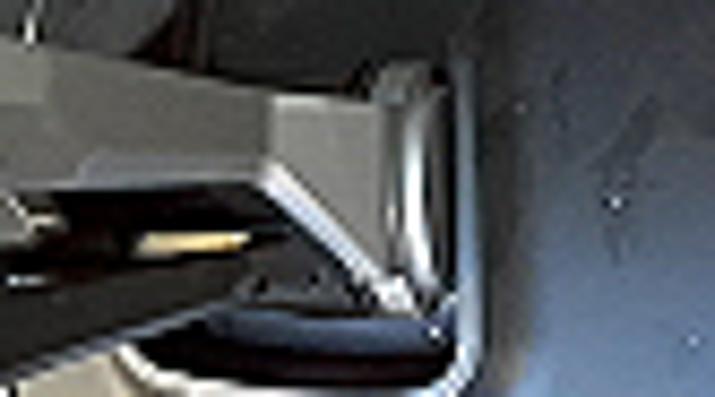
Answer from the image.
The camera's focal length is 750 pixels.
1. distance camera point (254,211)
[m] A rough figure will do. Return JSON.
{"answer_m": 0.29}
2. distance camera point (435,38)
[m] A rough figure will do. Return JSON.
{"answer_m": 0.44}
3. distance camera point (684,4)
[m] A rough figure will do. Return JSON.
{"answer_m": 0.37}
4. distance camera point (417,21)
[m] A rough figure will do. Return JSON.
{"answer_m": 0.44}
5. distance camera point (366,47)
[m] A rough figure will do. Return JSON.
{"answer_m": 0.45}
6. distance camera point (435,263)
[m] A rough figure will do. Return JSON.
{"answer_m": 0.35}
